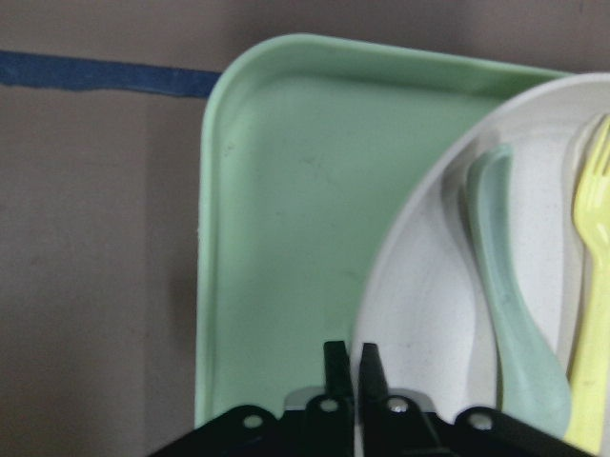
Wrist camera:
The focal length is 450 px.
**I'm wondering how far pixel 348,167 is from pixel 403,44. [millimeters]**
roughly 58 mm

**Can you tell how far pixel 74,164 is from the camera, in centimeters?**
Maybe 16.0 cm.

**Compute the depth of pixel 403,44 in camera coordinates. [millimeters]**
The depth is 192 mm.

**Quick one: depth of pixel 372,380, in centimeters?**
Approximately 12.1 cm.

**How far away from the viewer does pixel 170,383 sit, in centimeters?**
Roughly 18.1 cm from the viewpoint.

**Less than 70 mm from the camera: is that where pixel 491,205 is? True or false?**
false

